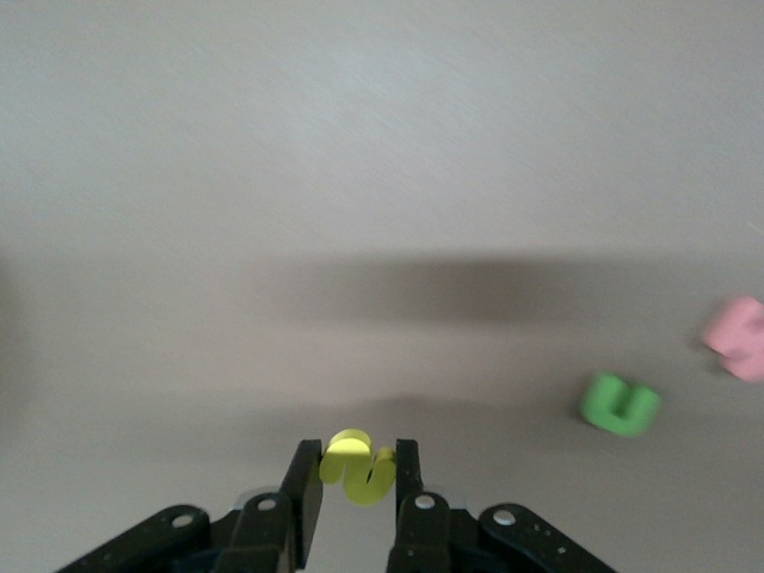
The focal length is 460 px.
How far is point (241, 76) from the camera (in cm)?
20.2
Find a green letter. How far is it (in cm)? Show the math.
Pixel: (620, 405)
Endpoints: (610, 432), (627, 383)
Span in the image = √((627 - 610)² + (432 - 383)²) = 52 px
Real span ≈ 2.4 cm
Depth = focal length · real span / span in the image = 460 · 2.4 / 52 = 21.2 cm
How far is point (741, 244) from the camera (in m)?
0.190
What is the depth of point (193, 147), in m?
0.211
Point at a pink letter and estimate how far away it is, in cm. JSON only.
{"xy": [739, 338], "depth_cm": 19.0}
